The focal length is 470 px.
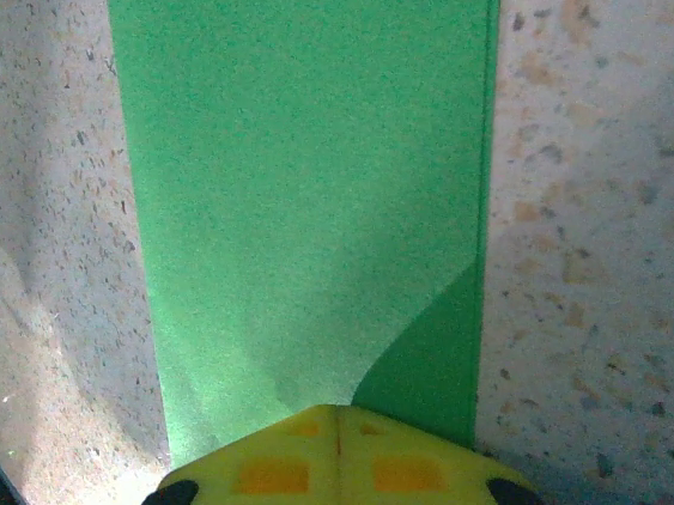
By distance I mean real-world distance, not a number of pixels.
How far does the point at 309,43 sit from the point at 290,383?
6.8cm

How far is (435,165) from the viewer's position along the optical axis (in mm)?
68

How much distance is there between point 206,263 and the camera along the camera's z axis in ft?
0.37

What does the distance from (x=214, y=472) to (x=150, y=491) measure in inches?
5.10

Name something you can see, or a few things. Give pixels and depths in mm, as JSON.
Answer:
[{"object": "flat green strip", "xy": [309, 180], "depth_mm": 86}]

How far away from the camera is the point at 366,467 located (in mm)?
67

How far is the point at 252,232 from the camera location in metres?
0.10

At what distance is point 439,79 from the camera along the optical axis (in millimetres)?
65

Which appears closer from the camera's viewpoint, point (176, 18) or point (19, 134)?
point (176, 18)

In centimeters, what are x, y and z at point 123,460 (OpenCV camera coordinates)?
(-8.3, 8.1, 18.1)

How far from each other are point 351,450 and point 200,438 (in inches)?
3.15

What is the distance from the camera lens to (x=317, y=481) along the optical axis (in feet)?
0.21

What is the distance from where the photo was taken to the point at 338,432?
0.08 meters

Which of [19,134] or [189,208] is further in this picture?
[19,134]

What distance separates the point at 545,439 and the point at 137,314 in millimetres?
120

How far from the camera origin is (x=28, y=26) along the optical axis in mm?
152

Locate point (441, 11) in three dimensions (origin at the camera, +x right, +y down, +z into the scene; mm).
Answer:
(14, -32, 63)

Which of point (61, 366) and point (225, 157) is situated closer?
point (225, 157)
